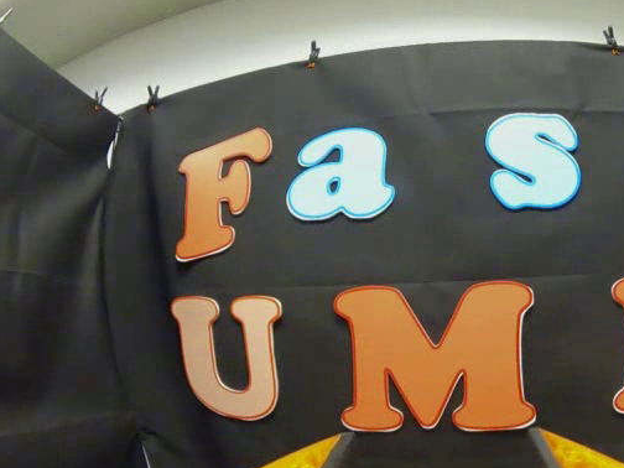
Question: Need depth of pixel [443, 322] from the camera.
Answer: about 61.4 centimeters

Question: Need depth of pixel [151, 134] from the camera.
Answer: about 114.4 centimeters

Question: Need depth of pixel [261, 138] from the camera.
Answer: about 95.2 centimeters

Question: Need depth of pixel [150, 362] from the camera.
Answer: about 93.8 centimeters

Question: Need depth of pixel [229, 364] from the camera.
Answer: about 80.3 centimeters

